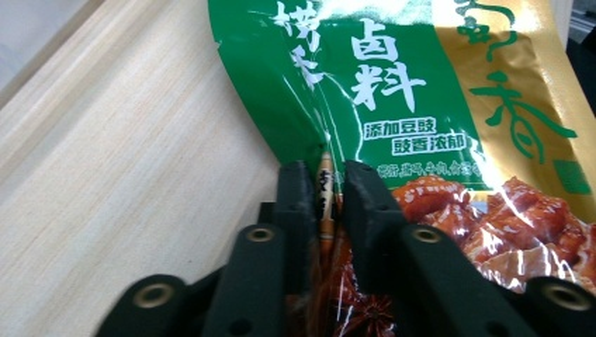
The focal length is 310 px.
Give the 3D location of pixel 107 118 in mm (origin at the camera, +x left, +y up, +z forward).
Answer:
(79, 21, 125)

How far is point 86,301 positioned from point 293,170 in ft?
0.267

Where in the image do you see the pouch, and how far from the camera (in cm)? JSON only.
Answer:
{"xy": [392, 90], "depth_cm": 11.0}

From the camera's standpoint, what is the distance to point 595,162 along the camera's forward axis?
0.390 ft

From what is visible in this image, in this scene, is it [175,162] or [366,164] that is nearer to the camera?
[366,164]

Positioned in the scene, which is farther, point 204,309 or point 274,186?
point 274,186

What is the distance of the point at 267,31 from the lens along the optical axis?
4.65 inches

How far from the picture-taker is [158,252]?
0.351 ft

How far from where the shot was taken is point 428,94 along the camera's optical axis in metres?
0.121

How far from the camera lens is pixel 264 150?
0.397 feet

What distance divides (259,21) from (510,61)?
110 mm

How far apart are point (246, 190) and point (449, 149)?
0.234 feet

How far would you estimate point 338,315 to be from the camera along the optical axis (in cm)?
7.9

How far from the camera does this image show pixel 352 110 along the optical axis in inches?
4.00

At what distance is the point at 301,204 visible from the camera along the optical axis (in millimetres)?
76

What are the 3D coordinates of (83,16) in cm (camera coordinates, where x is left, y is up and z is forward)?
(10.0, 7.1, 14.1)

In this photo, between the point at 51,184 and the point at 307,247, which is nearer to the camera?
the point at 307,247

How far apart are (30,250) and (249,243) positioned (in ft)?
0.305
